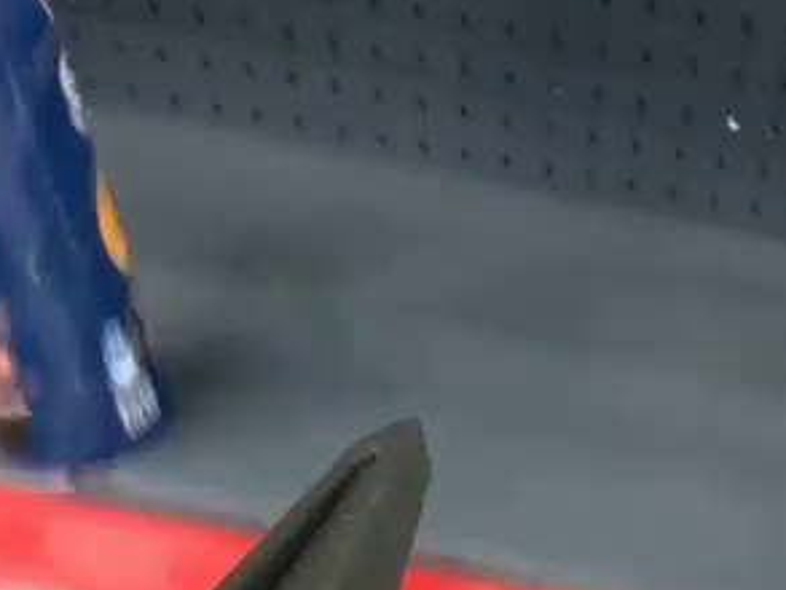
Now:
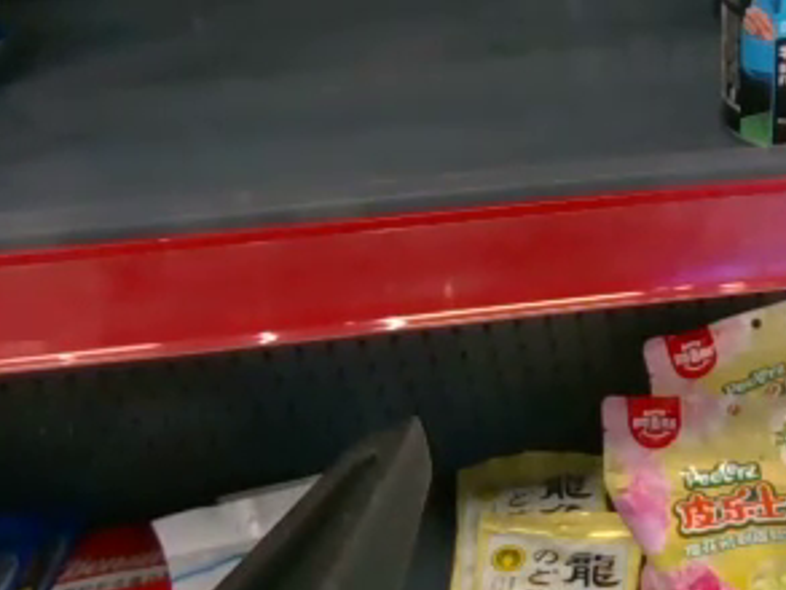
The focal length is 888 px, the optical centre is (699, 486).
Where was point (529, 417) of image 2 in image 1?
out of view
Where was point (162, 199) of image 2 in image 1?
[473, 524]
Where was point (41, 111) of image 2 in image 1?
[368, 333]
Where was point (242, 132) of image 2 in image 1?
[553, 437]
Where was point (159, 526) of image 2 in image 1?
out of view
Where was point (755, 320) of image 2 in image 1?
out of view
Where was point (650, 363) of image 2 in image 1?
out of view
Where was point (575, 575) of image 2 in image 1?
out of view
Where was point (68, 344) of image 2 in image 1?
out of view
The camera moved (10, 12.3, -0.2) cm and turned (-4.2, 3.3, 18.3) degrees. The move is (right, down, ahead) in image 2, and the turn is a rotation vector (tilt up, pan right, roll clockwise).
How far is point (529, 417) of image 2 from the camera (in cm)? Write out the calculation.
Same point in image 1: out of view, so can't triangulate
Depth by eye ≈ 78.4 cm
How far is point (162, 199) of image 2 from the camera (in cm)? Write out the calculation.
Same point in image 1: (473, 524)
Lens distortion: small
Corrected for the turn = (473, 524) rotated by (4.2, -3.3, -18.3) degrees = (433, 538)
Parallax in y = 538 − 199 = 339 px
Pixels from centre = 538 − 486 = 52 px
Depth = (focal length × move down − pixels from centre × move ahead) / parallax = (888 × 12.3 − 52 × (-0.2)) / 339 = (10922.4 − (-10.4)) / 339 = 10932.8 / 339 = 32.3 cm
